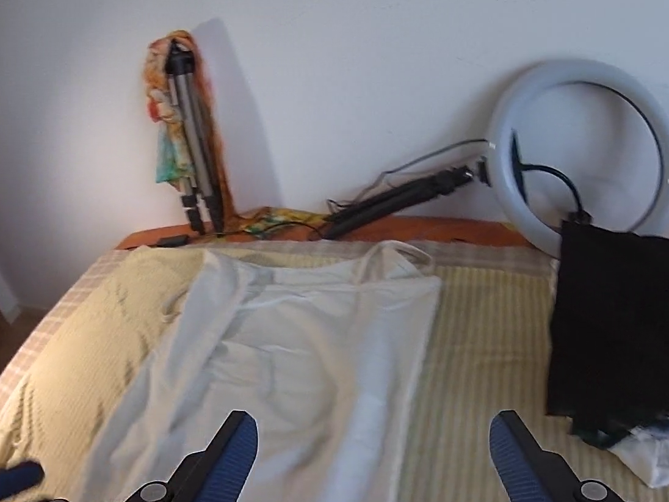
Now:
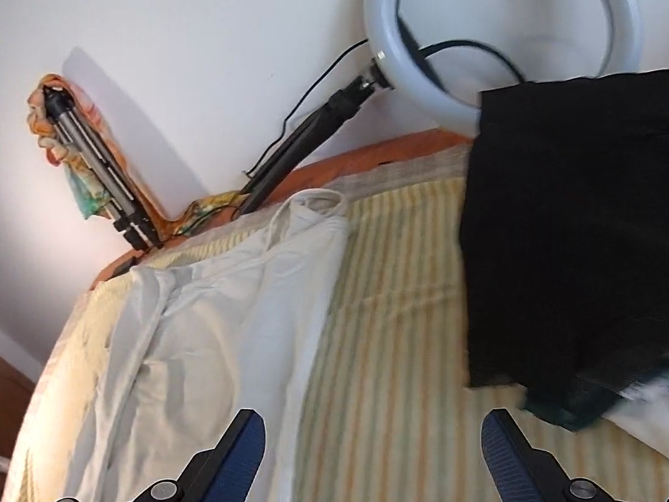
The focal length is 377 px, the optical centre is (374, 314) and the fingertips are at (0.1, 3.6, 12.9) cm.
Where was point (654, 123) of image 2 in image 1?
out of view
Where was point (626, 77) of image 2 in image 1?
[663, 242]
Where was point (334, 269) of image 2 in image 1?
[430, 317]
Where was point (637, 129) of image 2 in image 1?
[663, 284]
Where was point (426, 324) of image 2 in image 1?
[499, 374]
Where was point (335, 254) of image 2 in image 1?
[431, 305]
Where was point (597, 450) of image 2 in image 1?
[602, 467]
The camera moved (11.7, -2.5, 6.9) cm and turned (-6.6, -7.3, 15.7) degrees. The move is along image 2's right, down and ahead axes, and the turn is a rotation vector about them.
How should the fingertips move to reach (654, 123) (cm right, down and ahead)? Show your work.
Match in image 1: out of view, so can't triangulate
Depth ≈ 13.5 cm
Right of the camera ≈ 14.5 cm
Down from the camera ≈ -9.9 cm
From the fingertips = (right, down, depth) - fingertips = (14.5, -9.9, 13.5) - (0.1, 3.6, 12.9) = (14.4, -13.5, 0.6) cm
Is that point where the fingertips would close? no
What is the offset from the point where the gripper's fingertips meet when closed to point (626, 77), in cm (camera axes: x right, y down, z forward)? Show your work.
Match in image 1: (663, 242)
Lens distortion: too large to triangulate
Depth ≈ 16.6 cm
Right of the camera ≈ 16.4 cm
Down from the camera ≈ -15.4 cm
From the fingertips = (right, down, depth) - fingertips = (16.4, -15.4, 16.6) - (0.1, 3.6, 12.9) = (16.3, -19.0, 3.7) cm
Is that point where the fingertips would close? no
